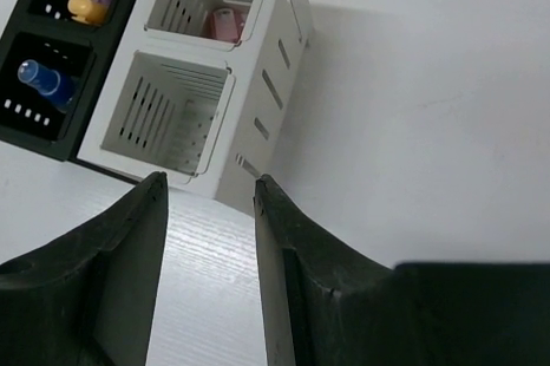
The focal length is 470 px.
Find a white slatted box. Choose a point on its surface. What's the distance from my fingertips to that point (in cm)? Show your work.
Where the fingertips would meet: pixel (209, 183), depth ~ 14.9 cm
White slatted box: pixel (191, 104), depth ~ 42.3 cm
Forward = object depth - fingertip depth = 42.3 - 14.9 = 27.4 cm
Right of the fingertips ~ -2.7 cm
Down from the fingertips ~ -3.7 cm
Straight-line distance = sqrt(forward**2 + right**2 + down**2) = sqrt(27.4**2 + (-2.7)**2 + (-3.7)**2) = 27.8 cm
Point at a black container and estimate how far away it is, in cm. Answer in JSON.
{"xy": [8, 110], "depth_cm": 38.3}
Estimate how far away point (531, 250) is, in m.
0.343
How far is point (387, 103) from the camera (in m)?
0.404
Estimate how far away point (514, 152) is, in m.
0.365
